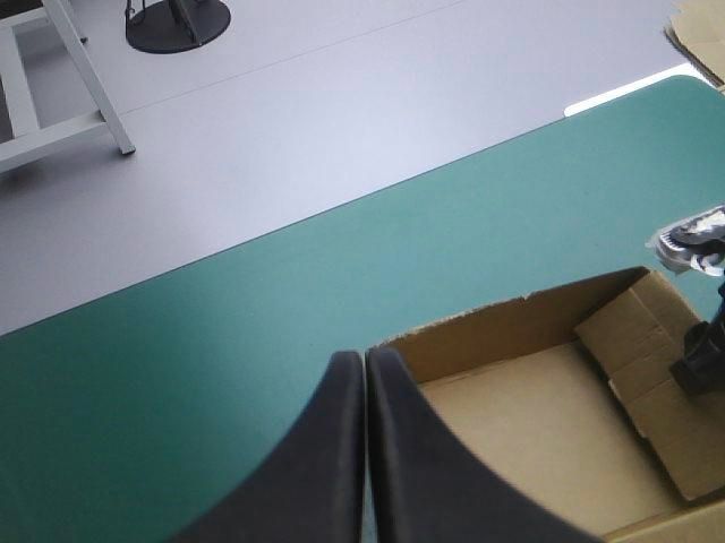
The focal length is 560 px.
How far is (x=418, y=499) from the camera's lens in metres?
0.066

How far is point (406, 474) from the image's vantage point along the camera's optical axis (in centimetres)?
7.2

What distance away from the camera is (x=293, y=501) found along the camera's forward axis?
0.066 meters

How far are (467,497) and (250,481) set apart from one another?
1.08 inches

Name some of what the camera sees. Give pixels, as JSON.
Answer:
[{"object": "tray", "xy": [532, 419]}]

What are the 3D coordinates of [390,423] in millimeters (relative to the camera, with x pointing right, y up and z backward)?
(5, -28, -86)

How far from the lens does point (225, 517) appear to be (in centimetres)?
6.3

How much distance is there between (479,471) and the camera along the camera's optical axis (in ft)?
0.240

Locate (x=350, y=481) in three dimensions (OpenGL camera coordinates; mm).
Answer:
(-1, -31, -73)

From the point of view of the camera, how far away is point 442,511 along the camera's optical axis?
0.206ft

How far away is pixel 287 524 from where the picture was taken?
0.061 m

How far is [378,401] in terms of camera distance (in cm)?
9.5
